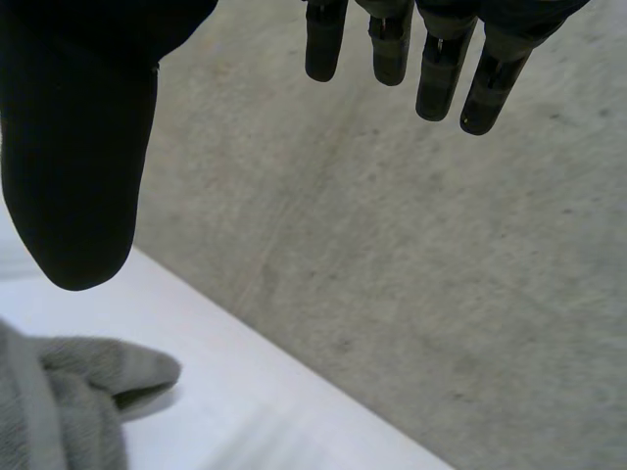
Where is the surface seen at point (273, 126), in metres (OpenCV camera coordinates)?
(-0.068, -0.197, 0.723)

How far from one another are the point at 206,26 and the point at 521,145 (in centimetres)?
62.4

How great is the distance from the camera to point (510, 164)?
1.991ft

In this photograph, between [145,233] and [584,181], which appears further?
[145,233]

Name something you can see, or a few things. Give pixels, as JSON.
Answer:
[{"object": "bunched towel", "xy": [70, 400]}]

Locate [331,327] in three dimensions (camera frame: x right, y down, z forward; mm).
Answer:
(39, 172, 694)

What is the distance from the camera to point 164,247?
796mm

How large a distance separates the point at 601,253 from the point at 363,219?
361 mm

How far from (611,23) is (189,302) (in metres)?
0.82

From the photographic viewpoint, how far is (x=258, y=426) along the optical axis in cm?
52.9

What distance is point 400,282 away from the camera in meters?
0.66

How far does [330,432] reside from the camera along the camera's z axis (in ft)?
1.91

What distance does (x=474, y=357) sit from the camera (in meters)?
0.62

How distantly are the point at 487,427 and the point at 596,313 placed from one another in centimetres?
24.5

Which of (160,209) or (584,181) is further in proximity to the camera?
(160,209)

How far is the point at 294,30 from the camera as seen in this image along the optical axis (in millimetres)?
709

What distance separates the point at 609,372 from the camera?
570 millimetres
